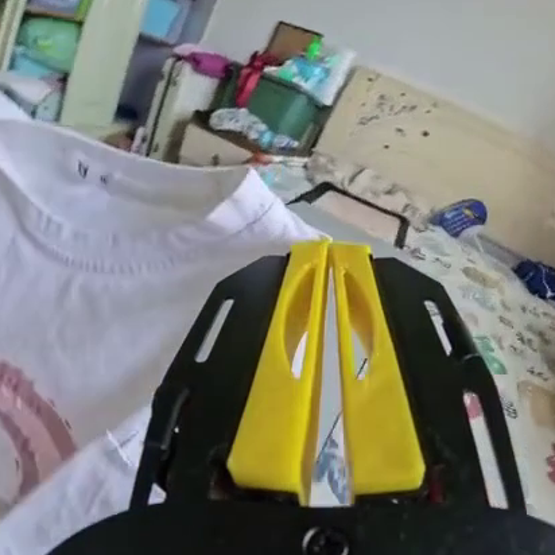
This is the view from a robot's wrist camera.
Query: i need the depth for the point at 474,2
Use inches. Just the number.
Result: 70.1
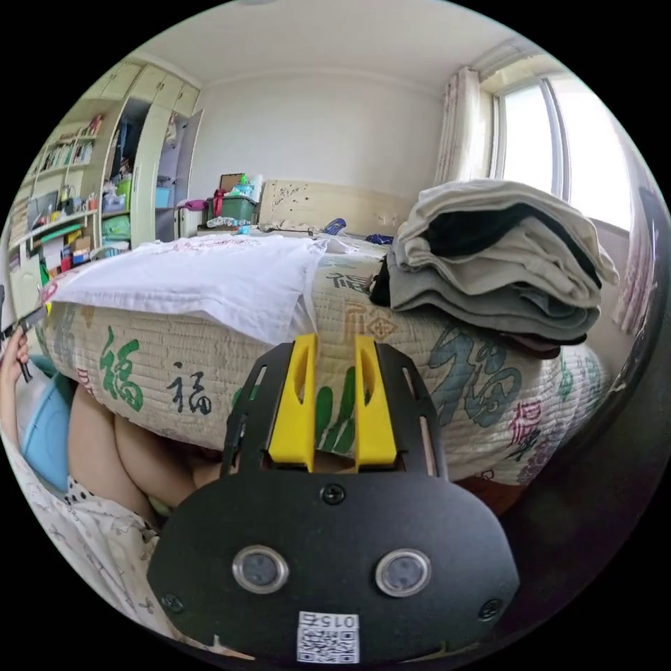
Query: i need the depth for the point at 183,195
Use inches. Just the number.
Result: 82.0
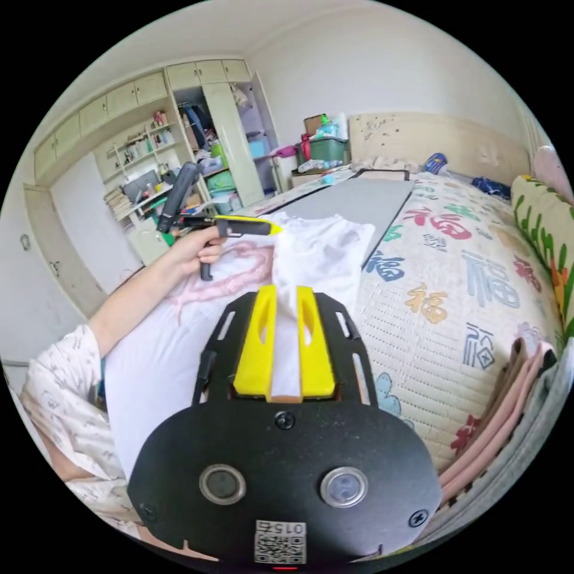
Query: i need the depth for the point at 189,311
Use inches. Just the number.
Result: 13.3
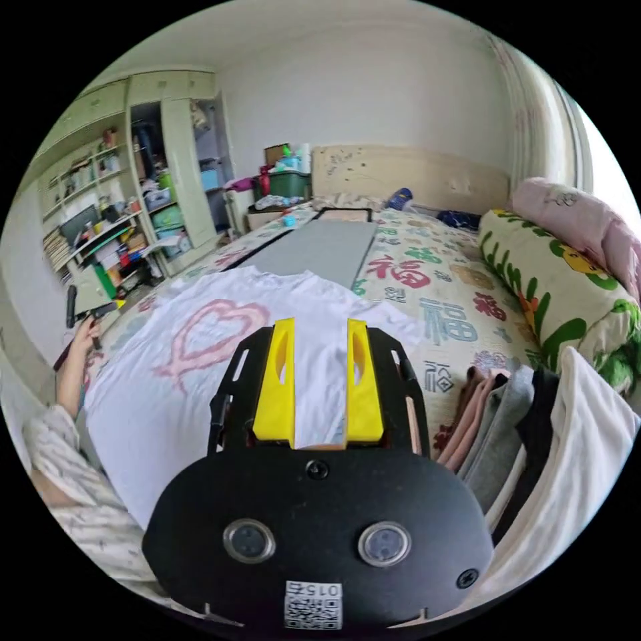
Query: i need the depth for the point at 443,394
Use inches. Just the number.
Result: 11.6
